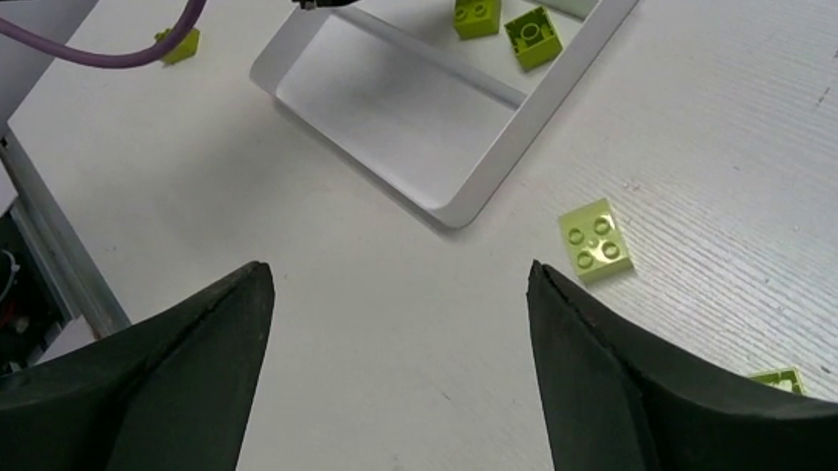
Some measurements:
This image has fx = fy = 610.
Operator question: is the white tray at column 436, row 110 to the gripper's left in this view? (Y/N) N.
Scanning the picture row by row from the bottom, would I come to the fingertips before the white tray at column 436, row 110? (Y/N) Y.
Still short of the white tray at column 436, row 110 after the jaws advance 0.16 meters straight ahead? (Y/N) Y.
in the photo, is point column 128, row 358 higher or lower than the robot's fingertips Lower.
